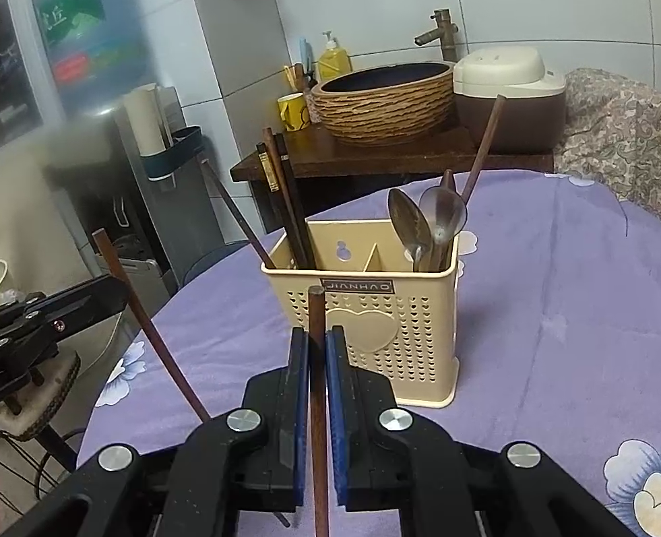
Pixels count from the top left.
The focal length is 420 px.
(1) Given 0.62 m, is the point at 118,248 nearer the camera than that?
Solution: No.
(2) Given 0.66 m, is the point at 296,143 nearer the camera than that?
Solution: No.
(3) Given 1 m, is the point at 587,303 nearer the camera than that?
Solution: Yes.
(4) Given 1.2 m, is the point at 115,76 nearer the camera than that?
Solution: Yes.
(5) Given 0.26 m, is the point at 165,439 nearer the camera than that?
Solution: No.
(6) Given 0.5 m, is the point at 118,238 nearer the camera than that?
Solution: No.
